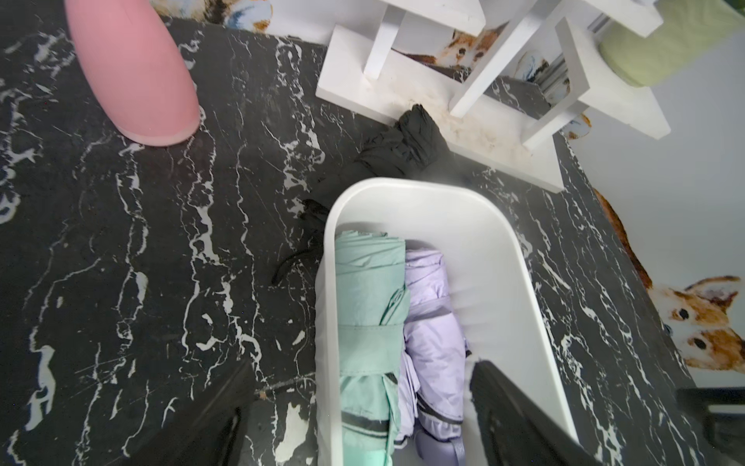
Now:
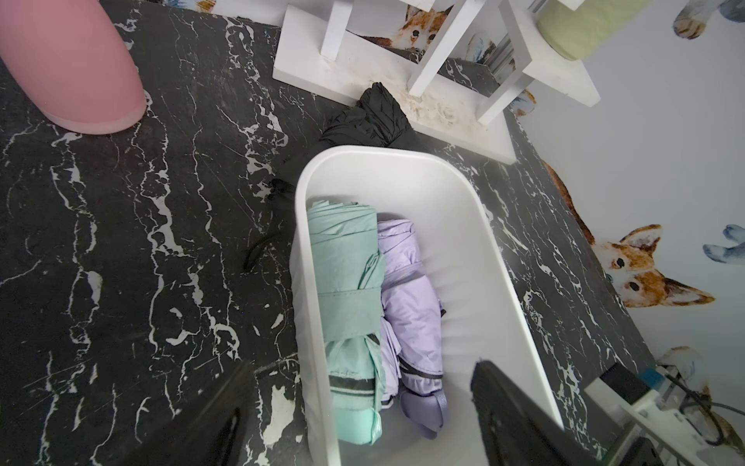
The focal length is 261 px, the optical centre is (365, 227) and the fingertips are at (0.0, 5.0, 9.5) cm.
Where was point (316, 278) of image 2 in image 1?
[338, 309]
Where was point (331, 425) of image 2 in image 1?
[340, 460]
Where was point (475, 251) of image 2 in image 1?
[507, 291]
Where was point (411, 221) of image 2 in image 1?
[441, 252]
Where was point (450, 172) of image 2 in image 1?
[485, 208]
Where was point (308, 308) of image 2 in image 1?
[327, 337]
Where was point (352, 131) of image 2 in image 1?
[388, 154]
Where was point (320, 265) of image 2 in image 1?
[343, 296]
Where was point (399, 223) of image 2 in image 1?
[428, 254]
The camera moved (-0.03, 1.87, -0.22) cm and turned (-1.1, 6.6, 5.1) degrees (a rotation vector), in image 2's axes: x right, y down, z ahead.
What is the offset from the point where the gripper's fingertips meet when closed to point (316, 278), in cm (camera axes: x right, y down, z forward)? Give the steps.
Match in image 1: (338, 309)
Lens distortion: small
With the camera's turn undone = (338, 309) rotated by (1.1, -6.6, -5.1) degrees = (315, 308)
Shift in y = 308 - 278 = 30 px
Pixels from centre = 308 - 227 = 81 px
Depth = (focal length * move down - pixels from centre * move ahead) / shift = (261 * 1.87 - 81 * (-0.22)) / 30 = (488.07 - (-17.82)) / 30 = 505.89 / 30 = 16.9 cm
Right of the camera ≈ -3.2 cm
Down from the camera ≈ 3.1 cm
Offset = (right, down, depth) - fingertips = (-3.2, 3.1, 16.9) - (0.0, 5.0, 9.5) = (-3.2, -1.9, 7.4) cm
Would the fingertips close on that exact spot? no
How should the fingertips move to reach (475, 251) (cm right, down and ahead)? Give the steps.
Match in image 1: (507, 291)
Lens distortion: small, but non-square pixels can throw off triangulation
Depth ≈ 22.9 cm
Right of the camera = (x - centre x) * depth / focal length = (475 - 365) * 22.9 / 261 = 9.7 cm
Down from the camera = (y - centre y) * depth / focal length = (251 - 227) * 22.9 / 261 = 2.1 cm
Offset = (right, down, depth) - fingertips = (9.7, 2.1, 22.9) - (0.0, 5.0, 9.5) = (9.7, -2.9, 13.4) cm
Would the fingertips close on that exact spot? no
